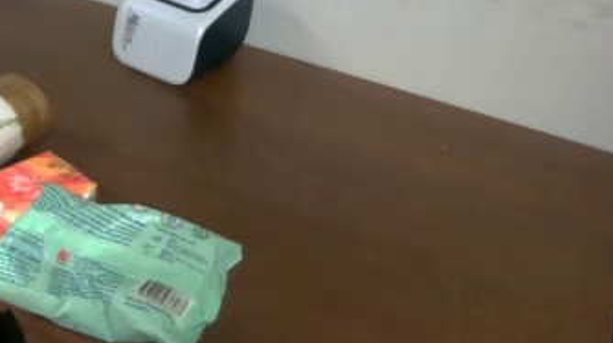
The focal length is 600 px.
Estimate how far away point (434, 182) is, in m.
0.478
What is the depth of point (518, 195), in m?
0.483
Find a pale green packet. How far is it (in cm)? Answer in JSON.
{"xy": [111, 266], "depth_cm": 29.0}
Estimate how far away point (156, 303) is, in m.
0.279
